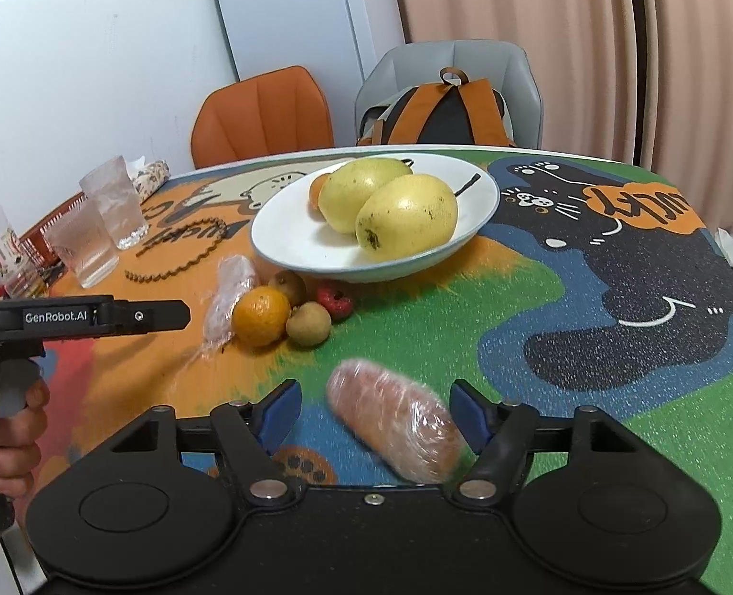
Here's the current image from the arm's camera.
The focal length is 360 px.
* **front-most of pixel (447, 8), pixel (415, 236):** pixel (415, 236)
* **pixel (447, 8)–pixel (304, 97) distance:** 75.5 cm
* **closer to viewer pixel (304, 97) vs pixel (249, 323):** pixel (249, 323)
* **pixel (249, 323) to pixel (669, 325) dist:** 27.4 cm
* **nearer of pixel (669, 325) and pixel (432, 516):** pixel (432, 516)
* **pixel (156, 79) depth value:** 80.8 cm
* **direct distance pixel (415, 236)–pixel (432, 516):** 18.7 cm
